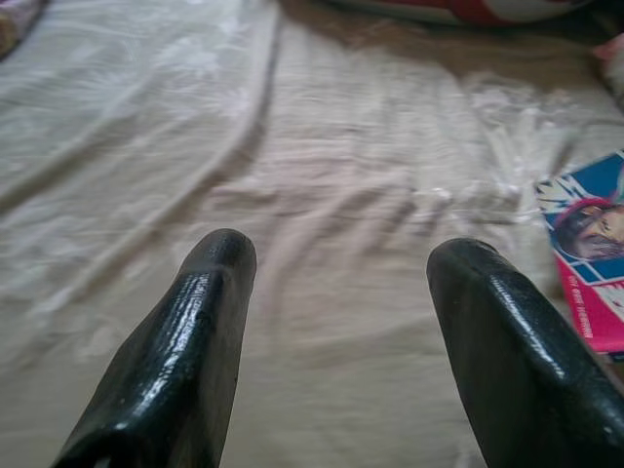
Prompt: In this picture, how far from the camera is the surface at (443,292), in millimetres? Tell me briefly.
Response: Relative to the camera, the surface at (443,292) sits at a depth of 95 mm.

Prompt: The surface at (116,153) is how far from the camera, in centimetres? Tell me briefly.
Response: In this image, the depth of the surface at (116,153) is roughly 36.7 cm.

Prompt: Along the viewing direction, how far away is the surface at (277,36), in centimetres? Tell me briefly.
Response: From the lens, the surface at (277,36) is about 55.8 cm away.

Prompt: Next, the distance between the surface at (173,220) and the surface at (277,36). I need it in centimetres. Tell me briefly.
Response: As the crow flies, the surface at (173,220) to the surface at (277,36) is 36.0 cm.

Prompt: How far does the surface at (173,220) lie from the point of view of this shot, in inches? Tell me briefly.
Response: Looking through the camera, the surface at (173,220) is about 13.0 in away.

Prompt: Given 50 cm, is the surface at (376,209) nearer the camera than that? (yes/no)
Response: Yes

